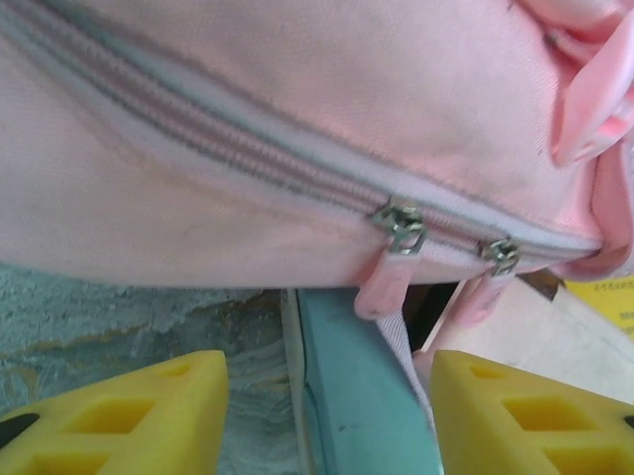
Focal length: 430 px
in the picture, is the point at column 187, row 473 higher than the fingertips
no
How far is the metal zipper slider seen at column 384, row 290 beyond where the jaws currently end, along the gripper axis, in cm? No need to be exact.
3
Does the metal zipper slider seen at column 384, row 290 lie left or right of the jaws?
right
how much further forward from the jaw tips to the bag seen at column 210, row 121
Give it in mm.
9
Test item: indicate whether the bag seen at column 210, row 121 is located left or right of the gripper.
left
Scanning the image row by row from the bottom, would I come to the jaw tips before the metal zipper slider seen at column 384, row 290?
yes
